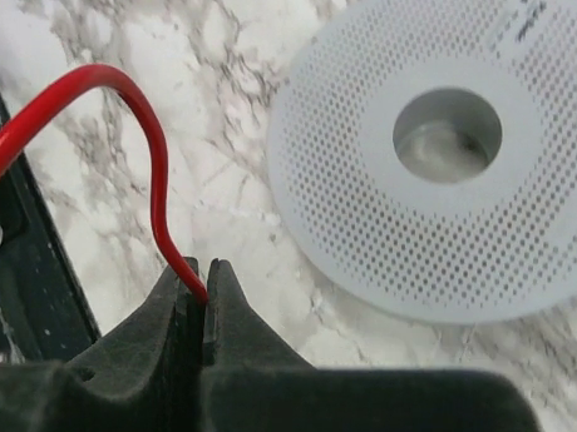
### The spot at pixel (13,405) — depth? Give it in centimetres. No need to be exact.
3 cm from the camera.

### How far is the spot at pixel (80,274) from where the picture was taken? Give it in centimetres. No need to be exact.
Roughly 40 cm.

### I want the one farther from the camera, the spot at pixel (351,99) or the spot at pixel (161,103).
the spot at pixel (161,103)

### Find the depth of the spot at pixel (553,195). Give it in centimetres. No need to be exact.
28 cm from the camera.

